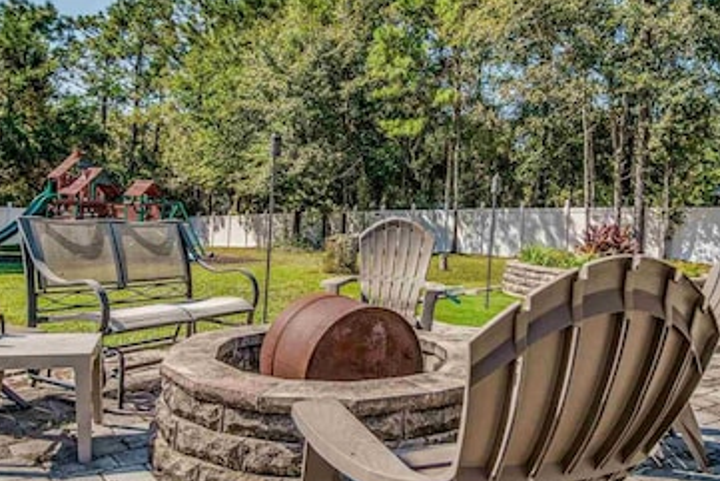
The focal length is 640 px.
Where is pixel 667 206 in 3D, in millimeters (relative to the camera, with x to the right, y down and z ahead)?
(7644, -846, 15318)

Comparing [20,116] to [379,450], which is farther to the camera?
[20,116]

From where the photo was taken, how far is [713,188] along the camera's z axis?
20.9m

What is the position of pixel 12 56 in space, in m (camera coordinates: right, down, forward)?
(-11.76, -6.29, 22.91)

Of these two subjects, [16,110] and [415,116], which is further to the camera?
[16,110]

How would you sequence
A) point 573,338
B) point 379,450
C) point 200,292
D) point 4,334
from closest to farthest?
point 573,338, point 379,450, point 4,334, point 200,292

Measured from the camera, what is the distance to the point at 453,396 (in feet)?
8.45

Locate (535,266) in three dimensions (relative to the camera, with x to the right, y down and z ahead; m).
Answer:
(2.68, 0.39, 9.57)

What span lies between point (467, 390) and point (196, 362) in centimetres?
197

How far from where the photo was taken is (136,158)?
2795cm

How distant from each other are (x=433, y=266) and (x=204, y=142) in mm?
11569

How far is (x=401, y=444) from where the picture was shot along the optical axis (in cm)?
246

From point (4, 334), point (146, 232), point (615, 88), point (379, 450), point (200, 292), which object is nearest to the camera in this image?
point (379, 450)

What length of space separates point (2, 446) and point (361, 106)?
55.4 feet

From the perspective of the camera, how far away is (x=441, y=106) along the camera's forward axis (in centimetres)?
1876

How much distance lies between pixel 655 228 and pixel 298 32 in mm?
11443

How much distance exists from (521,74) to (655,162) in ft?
15.2

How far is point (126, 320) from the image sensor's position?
12.7 feet

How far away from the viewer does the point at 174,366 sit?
2895 millimetres

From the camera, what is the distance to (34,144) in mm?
22337

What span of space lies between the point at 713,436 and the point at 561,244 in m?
14.1

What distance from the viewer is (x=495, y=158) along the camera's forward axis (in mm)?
21860

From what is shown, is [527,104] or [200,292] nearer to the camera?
[200,292]
